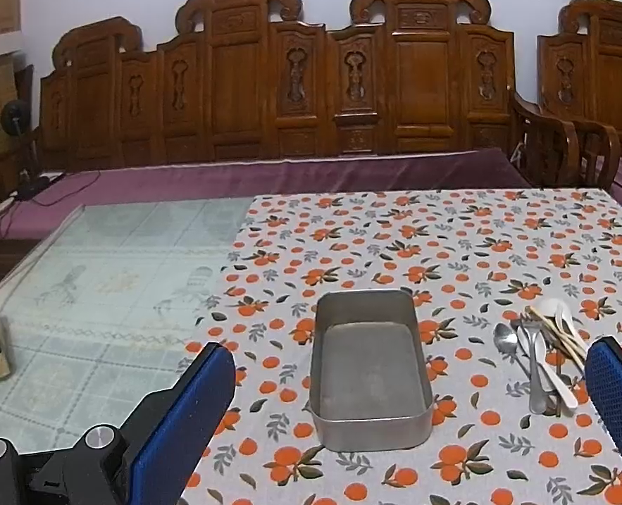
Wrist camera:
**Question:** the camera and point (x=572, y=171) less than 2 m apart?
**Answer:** Yes.

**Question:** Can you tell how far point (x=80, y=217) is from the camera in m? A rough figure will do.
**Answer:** 1.0 m.

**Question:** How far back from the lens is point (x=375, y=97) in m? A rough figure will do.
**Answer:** 1.5 m.

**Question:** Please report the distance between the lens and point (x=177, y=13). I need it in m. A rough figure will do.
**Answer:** 1.5 m.

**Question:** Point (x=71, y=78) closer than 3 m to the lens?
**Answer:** Yes.

